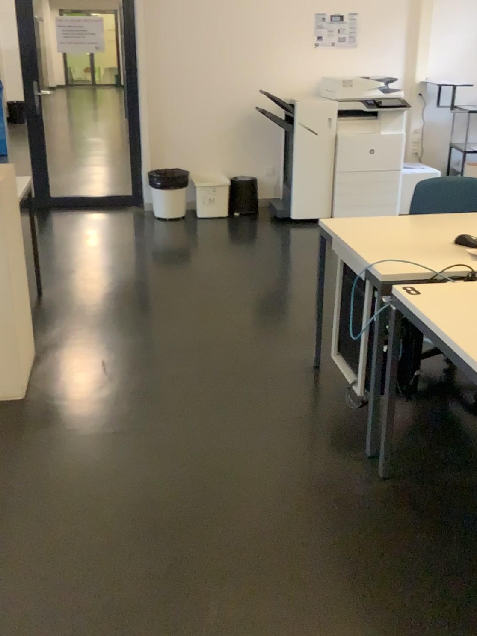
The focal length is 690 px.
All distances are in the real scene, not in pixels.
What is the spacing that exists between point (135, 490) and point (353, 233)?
4.33ft

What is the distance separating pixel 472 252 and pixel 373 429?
76cm

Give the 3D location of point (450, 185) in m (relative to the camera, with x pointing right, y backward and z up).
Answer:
(1.00, -3.23, 0.63)

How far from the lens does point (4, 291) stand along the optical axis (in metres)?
2.83

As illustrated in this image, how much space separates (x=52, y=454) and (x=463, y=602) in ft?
4.94

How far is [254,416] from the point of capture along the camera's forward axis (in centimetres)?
290

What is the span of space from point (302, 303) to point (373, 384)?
170cm

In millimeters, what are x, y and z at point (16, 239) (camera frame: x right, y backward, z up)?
(-910, -2793, 321)

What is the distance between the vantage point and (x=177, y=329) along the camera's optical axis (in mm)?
3723

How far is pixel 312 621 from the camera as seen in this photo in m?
1.90

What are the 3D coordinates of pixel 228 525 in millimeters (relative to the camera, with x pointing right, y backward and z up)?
(-32, -2257, -671)

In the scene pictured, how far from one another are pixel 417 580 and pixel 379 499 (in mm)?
374

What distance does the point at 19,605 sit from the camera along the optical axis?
1.93 meters

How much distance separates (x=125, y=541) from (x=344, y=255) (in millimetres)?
1291

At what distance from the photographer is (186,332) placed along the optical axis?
369cm

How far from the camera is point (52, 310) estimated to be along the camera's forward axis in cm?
394

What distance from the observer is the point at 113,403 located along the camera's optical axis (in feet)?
9.78

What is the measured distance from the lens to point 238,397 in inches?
120
